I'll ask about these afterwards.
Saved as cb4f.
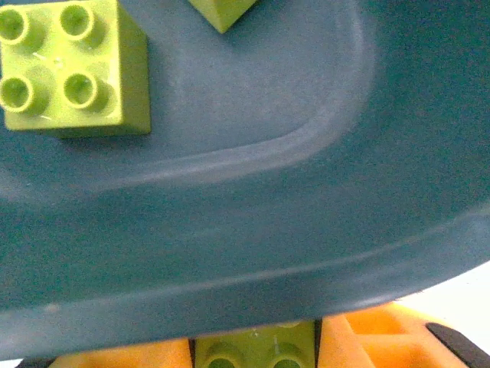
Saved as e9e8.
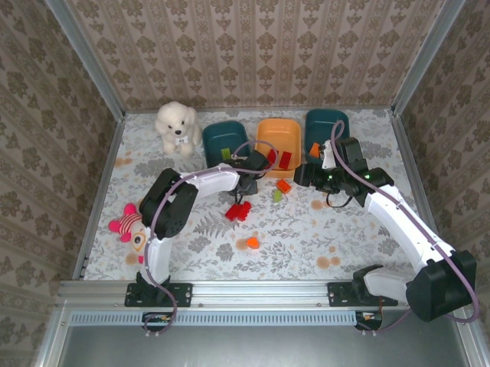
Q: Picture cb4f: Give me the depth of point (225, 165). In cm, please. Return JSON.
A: {"result_cm": 9.0}
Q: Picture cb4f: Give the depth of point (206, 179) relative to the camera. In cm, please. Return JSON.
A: {"result_cm": 8.9}
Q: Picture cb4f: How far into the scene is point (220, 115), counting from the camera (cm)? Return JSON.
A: {"result_cm": 9.1}
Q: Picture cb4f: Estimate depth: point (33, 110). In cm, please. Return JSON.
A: {"result_cm": 7.4}
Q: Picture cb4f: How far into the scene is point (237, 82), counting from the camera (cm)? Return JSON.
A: {"result_cm": 9.0}
